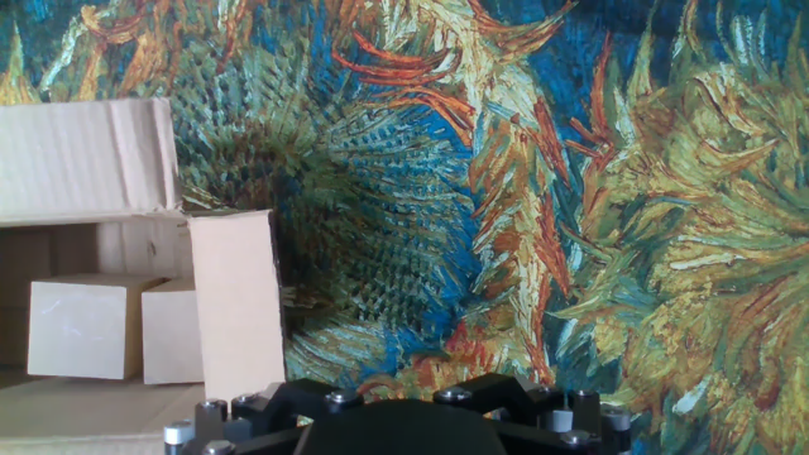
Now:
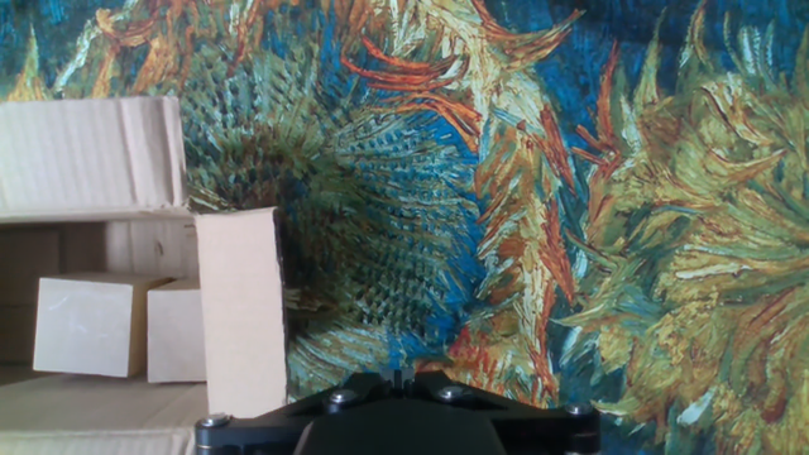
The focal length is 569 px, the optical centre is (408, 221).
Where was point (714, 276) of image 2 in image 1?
[708, 266]
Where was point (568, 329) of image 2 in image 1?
[563, 321]
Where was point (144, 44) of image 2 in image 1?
[131, 41]
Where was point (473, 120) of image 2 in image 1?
[466, 114]
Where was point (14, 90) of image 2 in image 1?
[0, 89]
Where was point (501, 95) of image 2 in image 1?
[494, 88]
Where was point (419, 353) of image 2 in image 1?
[415, 348]
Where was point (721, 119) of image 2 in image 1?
[714, 110]
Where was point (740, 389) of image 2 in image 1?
[734, 378]
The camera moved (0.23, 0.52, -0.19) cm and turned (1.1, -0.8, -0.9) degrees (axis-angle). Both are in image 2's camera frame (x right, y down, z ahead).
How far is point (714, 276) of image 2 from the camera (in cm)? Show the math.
Match in image 1: (708, 266)
Lens distortion: small
Corrected for the turn = (708, 266) rotated by (-1.1, 0.8, 0.9) degrees = (718, 282)
Shift in y = 282 − 276 = 6 px, too small to triangulate
Estimated depth ≈ 42.8 cm
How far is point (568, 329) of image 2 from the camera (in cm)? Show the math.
Match in image 1: (563, 321)
Lens distortion: small
Corrected for the turn = (563, 321) rotated by (-1.1, 0.8, 0.9) degrees = (570, 335)
Shift in y = 335 − 329 = 6 px, too small to triangulate
Estimated depth ≈ 42.4 cm
